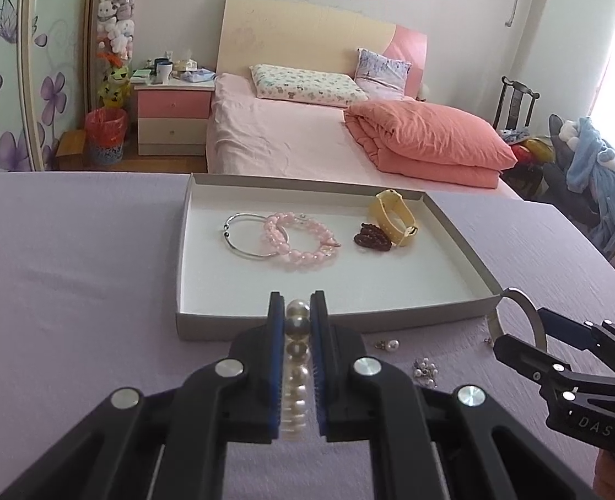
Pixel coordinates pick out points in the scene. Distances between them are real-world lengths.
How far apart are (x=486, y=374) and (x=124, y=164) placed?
197.1 cm

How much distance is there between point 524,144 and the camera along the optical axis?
198.0 cm

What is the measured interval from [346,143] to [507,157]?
759mm

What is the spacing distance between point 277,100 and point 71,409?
176.5 centimetres

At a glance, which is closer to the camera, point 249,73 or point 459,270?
point 459,270

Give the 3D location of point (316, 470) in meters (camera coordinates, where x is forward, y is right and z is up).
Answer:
(0.195, 0.007, -0.150)

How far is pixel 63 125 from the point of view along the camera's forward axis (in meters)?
1.422

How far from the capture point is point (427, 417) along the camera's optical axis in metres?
0.065

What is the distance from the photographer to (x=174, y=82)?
1.625m

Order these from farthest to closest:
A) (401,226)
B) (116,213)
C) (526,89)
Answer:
(526,89), (401,226), (116,213)

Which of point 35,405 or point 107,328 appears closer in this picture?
point 35,405

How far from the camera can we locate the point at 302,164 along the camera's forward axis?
3.948 feet

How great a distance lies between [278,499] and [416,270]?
0.932 ft

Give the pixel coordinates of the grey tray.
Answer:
(332, 318)

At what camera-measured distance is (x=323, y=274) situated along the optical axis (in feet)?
1.124

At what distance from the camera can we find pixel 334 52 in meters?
1.971

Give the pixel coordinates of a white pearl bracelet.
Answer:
(297, 378)

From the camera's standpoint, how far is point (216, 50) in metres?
1.825

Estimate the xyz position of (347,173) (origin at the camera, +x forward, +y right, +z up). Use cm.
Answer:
(122.4, 14.9, 28.1)
